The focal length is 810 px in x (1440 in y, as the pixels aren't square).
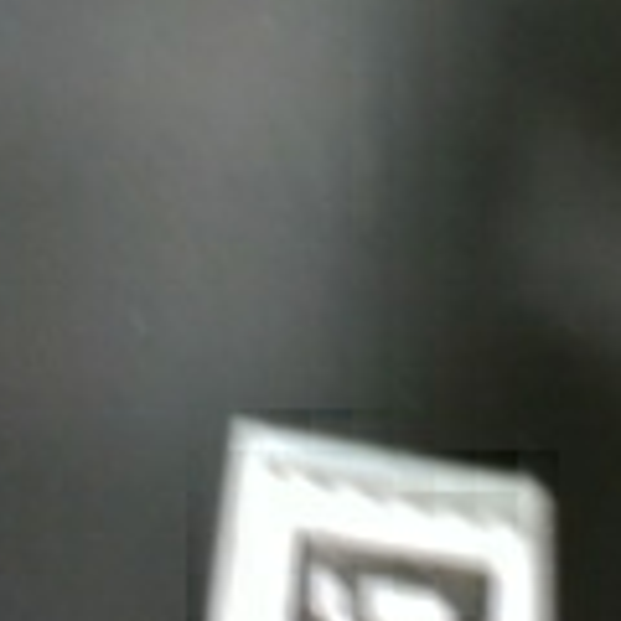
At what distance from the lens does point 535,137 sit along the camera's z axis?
128mm

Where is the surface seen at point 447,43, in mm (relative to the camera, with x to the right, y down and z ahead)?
(22, -24, 132)

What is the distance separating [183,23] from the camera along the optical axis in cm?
13.0

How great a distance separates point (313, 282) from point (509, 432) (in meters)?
0.03

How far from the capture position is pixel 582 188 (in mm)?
126

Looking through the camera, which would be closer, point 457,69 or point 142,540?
point 142,540

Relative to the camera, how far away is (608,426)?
0.378 ft

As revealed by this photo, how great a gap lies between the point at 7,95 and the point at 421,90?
62mm

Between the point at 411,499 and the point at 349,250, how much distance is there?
0.04 metres

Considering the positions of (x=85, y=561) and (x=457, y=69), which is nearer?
(x=85, y=561)

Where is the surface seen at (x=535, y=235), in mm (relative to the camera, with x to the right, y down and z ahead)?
(34, -6, 123)

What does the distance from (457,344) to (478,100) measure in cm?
2.5

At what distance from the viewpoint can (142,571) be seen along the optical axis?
0.346 feet

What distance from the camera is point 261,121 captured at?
4.95 inches

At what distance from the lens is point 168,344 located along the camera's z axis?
0.376 ft

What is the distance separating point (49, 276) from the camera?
11.6cm

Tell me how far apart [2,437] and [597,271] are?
8.6 centimetres

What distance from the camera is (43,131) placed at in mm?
123

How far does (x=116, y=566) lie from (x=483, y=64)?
72 millimetres

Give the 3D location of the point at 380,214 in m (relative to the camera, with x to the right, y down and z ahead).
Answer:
(0.010, -0.008, 0.123)
